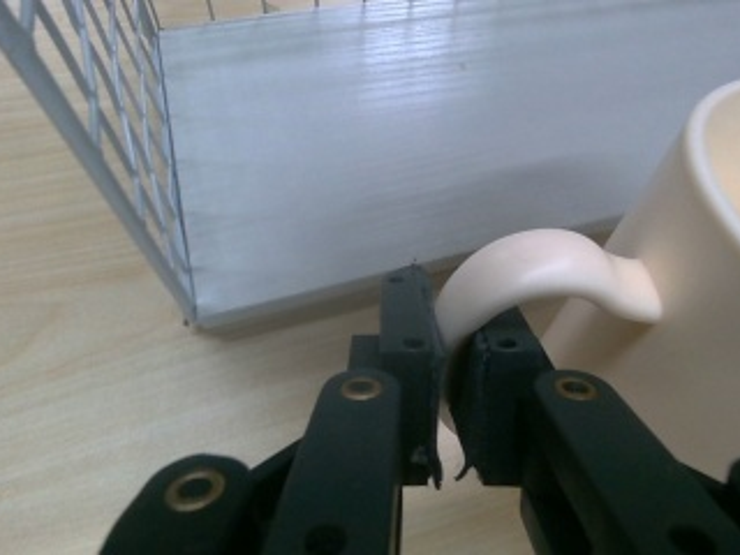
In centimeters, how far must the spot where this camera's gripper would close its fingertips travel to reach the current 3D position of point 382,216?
8.5

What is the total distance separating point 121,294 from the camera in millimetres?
187

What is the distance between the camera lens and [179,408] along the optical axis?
169 mm

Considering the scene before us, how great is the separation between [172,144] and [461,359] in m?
0.163

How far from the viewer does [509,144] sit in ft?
0.695

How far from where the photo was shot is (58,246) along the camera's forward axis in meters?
0.196

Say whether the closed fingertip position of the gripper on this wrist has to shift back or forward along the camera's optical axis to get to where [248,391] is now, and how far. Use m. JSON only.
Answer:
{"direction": "forward", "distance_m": 0.059}

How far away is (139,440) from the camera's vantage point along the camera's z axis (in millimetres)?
163

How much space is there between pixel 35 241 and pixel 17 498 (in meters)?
0.093

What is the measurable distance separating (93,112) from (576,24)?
24.1cm

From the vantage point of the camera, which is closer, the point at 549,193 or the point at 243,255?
the point at 243,255

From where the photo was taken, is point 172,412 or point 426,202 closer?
point 172,412

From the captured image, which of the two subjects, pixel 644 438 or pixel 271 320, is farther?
pixel 271 320

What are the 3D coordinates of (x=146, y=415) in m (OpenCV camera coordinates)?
(-0.073, 0.045, 0.167)

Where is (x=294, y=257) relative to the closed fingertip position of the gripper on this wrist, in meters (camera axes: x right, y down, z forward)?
(-0.040, -0.015, 0.067)

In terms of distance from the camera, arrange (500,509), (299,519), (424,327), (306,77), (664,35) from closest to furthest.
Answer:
(299,519), (424,327), (500,509), (306,77), (664,35)

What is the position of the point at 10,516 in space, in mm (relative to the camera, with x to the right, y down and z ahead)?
(-106, 71, 151)

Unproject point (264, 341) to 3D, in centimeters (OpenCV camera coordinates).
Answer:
(-3.7, 2.3, 18.1)

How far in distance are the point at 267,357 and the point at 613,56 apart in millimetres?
219

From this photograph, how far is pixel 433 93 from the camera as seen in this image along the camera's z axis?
22.5 centimetres

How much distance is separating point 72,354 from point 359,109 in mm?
146

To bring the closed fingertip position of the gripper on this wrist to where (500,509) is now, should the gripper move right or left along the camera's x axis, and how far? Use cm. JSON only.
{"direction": "right", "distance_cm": 2.8}

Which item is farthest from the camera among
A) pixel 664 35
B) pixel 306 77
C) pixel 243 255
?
pixel 664 35

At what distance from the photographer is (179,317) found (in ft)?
0.604

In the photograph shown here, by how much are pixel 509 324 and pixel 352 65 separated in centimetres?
18.2

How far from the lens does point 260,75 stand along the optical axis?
0.739ft

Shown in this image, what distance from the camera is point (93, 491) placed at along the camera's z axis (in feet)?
0.510
